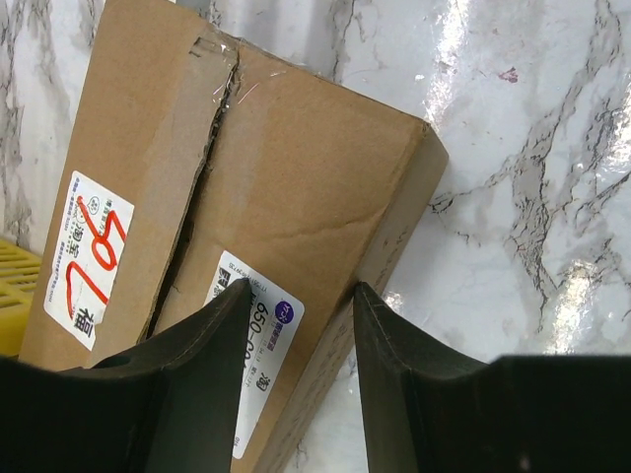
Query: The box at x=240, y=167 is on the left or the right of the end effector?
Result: left
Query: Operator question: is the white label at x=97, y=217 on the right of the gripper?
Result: no
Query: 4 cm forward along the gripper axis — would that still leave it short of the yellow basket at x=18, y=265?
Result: yes
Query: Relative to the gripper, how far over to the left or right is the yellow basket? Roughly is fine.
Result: Close to 22 cm to the left.
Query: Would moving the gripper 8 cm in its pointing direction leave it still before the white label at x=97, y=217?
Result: no
